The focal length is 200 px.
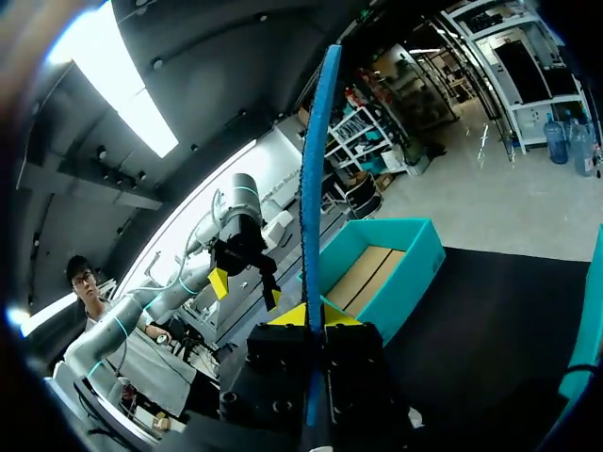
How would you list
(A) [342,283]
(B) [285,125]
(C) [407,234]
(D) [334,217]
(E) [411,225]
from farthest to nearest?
(B) [285,125], (D) [334,217], (A) [342,283], (C) [407,234], (E) [411,225]

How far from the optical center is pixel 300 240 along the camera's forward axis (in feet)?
5.03

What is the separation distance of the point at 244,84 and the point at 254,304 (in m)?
4.01

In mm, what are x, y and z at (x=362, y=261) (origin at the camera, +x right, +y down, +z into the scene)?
(171, 111, 726)

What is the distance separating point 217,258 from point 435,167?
10.671 feet

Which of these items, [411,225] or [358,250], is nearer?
[411,225]

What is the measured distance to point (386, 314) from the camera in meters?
0.37

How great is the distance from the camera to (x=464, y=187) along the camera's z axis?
5.691ft

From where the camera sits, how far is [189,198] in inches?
154.99

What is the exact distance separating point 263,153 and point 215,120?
5.083 feet

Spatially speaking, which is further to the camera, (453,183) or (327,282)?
(453,183)

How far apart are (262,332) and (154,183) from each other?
506.6cm

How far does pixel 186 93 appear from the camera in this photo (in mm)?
1986

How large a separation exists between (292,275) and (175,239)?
424.9cm

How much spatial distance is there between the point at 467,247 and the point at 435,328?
4.357 ft

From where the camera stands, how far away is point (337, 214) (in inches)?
56.26

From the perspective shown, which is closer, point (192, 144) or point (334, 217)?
point (334, 217)

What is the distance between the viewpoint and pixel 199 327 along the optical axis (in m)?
1.69

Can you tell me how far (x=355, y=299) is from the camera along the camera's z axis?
0.59 meters

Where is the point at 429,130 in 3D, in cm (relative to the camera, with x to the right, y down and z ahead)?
(299.0, -269.4, 414.7)

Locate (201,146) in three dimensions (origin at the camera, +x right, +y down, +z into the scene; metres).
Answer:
(-2.841, -2.100, 3.950)

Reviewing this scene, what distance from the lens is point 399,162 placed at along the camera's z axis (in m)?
2.97

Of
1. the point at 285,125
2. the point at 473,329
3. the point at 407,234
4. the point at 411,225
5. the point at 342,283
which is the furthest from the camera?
the point at 285,125
